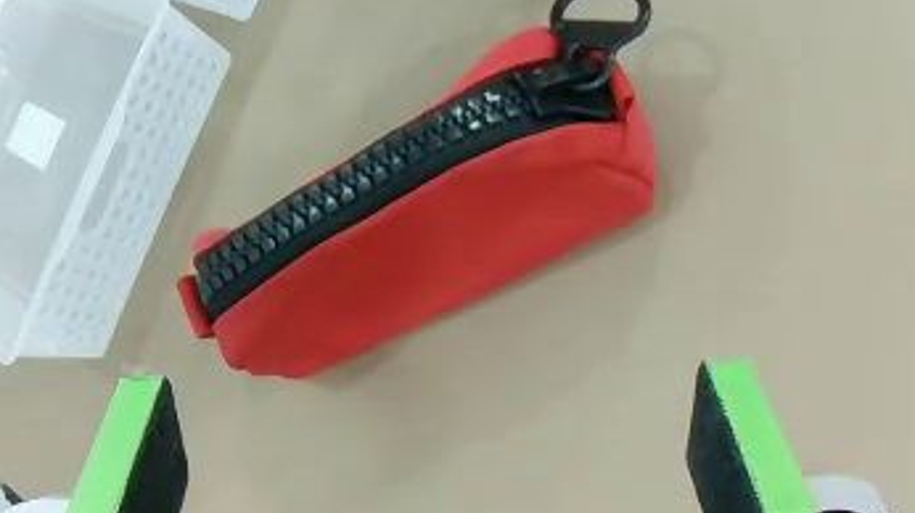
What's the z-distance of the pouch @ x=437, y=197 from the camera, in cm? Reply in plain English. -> The depth of the pouch @ x=437, y=197 is 36.1 cm.
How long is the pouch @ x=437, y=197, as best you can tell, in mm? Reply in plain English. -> The length of the pouch @ x=437, y=197 is about 204 mm.
